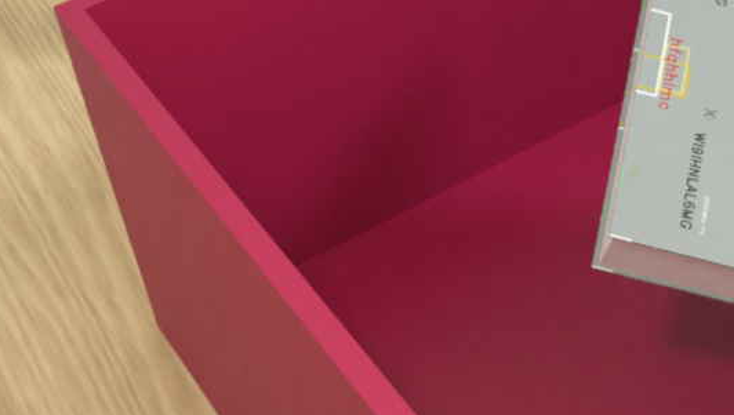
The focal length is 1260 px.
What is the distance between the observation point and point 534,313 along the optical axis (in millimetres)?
536

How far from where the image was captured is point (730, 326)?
52.2 centimetres

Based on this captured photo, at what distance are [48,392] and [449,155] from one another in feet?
0.669

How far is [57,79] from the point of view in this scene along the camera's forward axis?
682mm

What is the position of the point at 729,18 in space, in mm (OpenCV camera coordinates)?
(125, -65, 434)

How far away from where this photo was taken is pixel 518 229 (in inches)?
22.49

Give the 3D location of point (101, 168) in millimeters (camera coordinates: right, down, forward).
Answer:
(-131, -19, 629)

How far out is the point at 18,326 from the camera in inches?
22.07

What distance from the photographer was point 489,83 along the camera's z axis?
565mm

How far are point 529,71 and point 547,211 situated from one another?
65 mm

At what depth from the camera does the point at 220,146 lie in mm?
500

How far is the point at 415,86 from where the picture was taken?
1.772ft

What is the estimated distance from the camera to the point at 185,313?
476mm

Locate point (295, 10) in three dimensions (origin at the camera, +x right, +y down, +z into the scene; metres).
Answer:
(-0.027, -0.074, 0.481)
